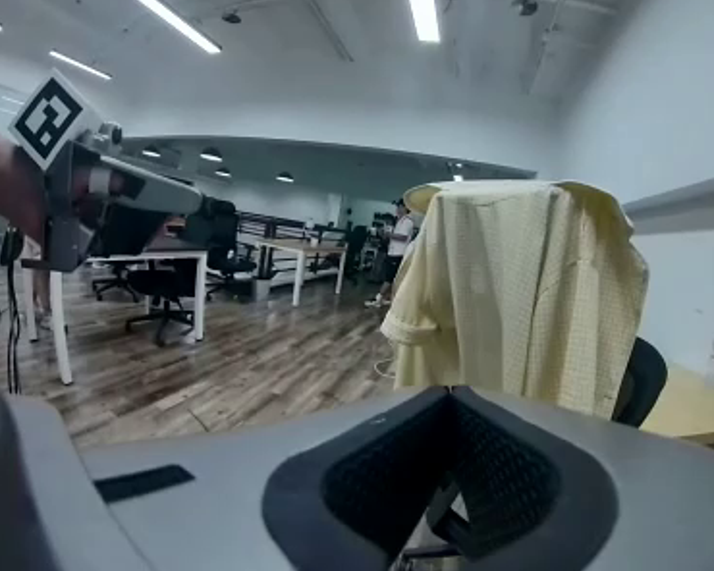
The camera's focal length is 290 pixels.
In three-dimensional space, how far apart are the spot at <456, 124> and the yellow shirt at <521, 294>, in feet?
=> 11.8 feet
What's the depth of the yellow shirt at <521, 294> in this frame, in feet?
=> 1.0 feet
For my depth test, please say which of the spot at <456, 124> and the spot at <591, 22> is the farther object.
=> The spot at <456, 124>
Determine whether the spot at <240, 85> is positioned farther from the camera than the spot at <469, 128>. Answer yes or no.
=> Yes
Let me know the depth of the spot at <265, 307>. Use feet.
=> 12.2 feet
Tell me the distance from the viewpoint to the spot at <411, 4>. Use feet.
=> 5.3 feet
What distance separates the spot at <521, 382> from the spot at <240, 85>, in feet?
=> 17.6 feet
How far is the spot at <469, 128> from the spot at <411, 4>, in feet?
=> 5.9 feet
